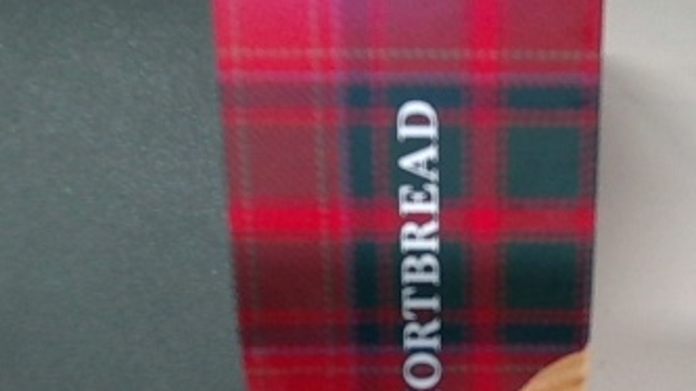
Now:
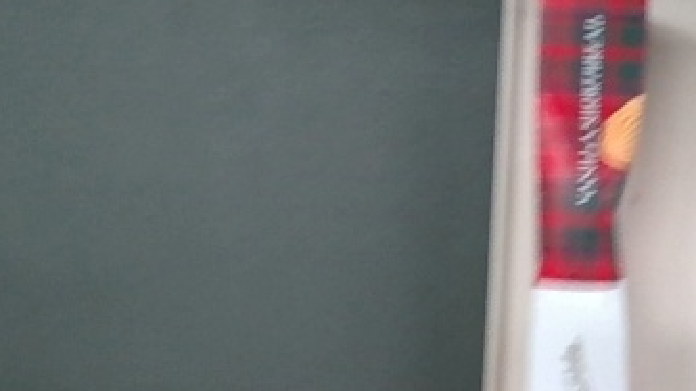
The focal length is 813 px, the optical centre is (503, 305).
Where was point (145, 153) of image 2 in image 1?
out of view
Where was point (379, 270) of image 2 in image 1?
out of view
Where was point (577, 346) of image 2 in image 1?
out of view
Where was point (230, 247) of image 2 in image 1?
out of view
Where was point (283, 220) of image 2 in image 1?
out of view
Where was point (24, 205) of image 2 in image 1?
out of view
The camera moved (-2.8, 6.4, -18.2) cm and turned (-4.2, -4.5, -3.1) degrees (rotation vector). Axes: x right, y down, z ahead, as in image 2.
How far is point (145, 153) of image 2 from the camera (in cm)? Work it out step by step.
Match in image 1: out of view, so can't triangulate
Depth by eye ≈ 40.9 cm
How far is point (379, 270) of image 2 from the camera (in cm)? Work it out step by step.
Match in image 1: out of view, so can't triangulate
Depth by eye ≈ 41.5 cm
